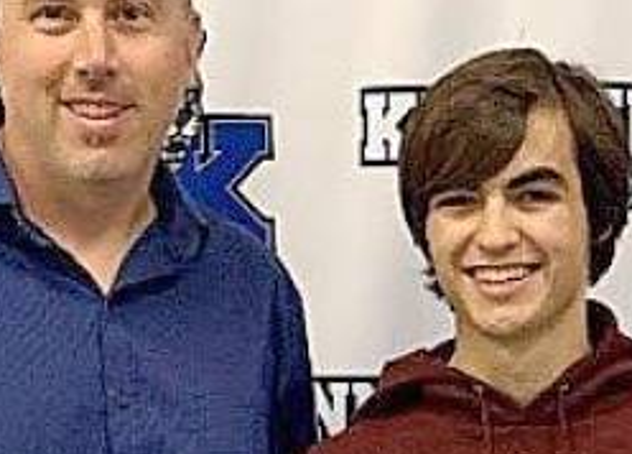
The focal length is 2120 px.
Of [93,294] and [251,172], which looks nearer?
[93,294]

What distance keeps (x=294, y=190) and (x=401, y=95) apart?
13 centimetres

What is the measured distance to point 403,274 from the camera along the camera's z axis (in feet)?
6.46

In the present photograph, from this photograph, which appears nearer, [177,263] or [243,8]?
[177,263]

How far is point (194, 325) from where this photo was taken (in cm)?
157

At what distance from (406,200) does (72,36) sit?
273mm

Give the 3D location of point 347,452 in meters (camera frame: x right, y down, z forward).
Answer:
(0.02, 0.16, 1.55)

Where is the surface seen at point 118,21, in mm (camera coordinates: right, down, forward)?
(-137, -143, 1487)

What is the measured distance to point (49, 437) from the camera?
1.47 metres

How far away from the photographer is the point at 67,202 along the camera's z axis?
1.53 m

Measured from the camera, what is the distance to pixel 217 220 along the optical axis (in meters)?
1.68

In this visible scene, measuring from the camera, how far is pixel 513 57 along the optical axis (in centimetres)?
156

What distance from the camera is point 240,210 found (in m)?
1.97

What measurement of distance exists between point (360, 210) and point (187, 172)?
16 cm

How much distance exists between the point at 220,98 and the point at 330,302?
21 cm

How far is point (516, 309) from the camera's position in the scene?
4.90ft

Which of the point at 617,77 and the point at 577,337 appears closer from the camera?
the point at 577,337

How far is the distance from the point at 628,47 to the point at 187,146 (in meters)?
0.42

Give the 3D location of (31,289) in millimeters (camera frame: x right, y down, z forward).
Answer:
(-198, 44, 1502)

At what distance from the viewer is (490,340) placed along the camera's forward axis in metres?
1.53

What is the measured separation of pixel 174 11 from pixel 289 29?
0.45 m
